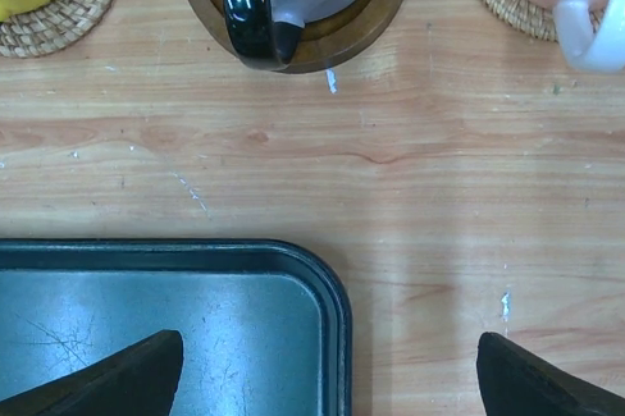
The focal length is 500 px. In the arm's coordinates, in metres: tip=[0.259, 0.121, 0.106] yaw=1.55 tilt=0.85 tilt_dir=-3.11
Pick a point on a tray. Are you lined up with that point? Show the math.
Tray: pixel (218, 400)
Where the gripper would land if it went straight down: (343, 323)
Error right in the image ≈ -0.064 m
Error up in the image ≈ -0.040 m
Image right, in the arm's axes = (cos(yaw), sin(yaw)) = (cos(1.55), sin(1.55)) = (0.021, 1.000)
Image up, in the arm's axes = (-sin(yaw), cos(yaw)) = (-1.000, 0.021)
Move = error right × image right + error up × image up = -0.064 × (0.021, 1.000) + (-0.040) × (-1.000, 0.021) = (0.039, -0.065) m
New position = tip + move = (0.259, 0.121) + (0.039, -0.065) = (0.298, 0.056) m
Distance to move = √(0.039² + (-0.065)²) = 0.076 m
Lined up (within 0.02 m)? 0.076 ≥ 0.02, so no
